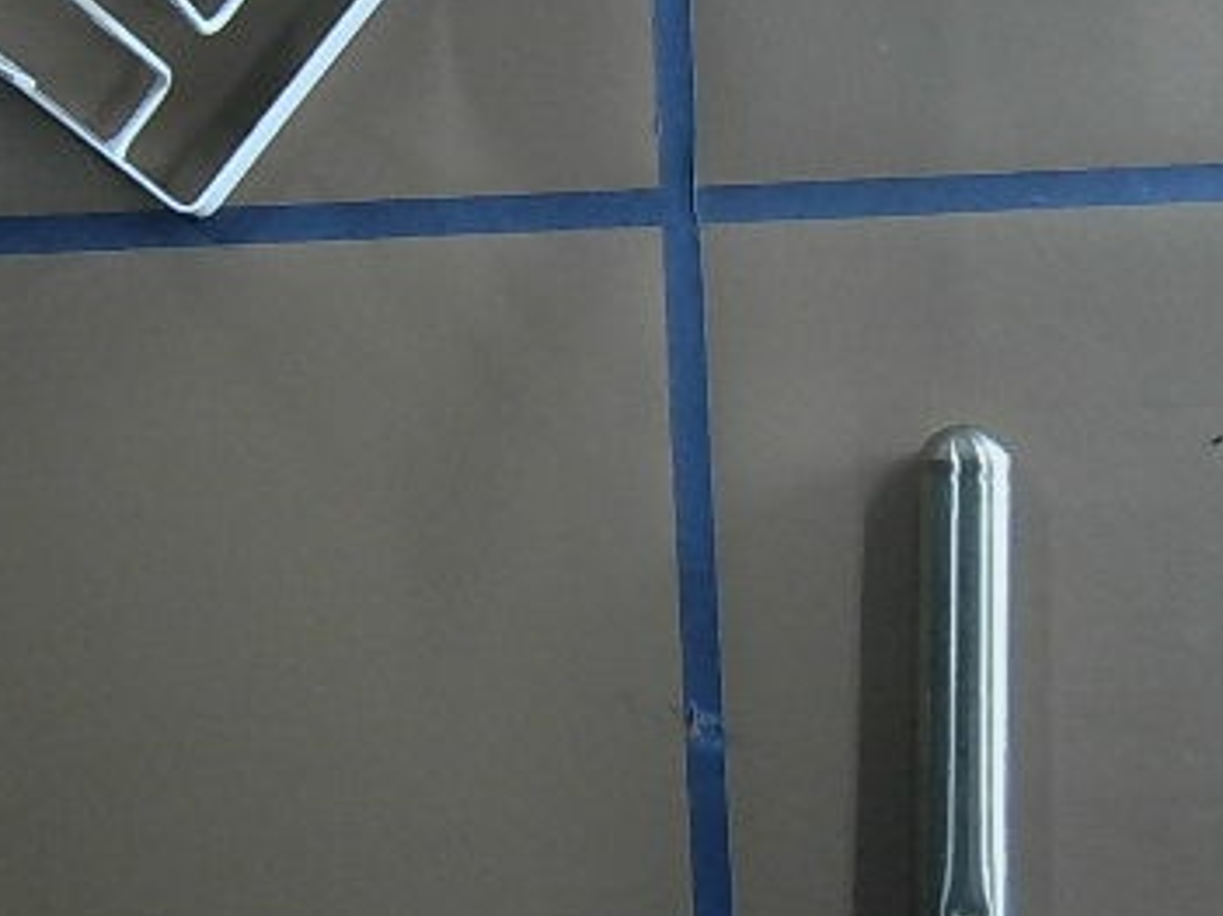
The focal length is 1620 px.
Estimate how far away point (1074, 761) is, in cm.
41.6
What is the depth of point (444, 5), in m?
0.42
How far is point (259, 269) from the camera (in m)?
0.41
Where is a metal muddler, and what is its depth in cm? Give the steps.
Pixel: (963, 858)
Edges: (917, 807), (1011, 809)
Span in pixels = √((1011 - 917)² + (809 - 807)²) = 94 px
Actual span ≈ 2.3 cm
Distance from the camera = focal length × actual span / span in pixels = 1620 × 2.3 / 94 = 39.6 cm
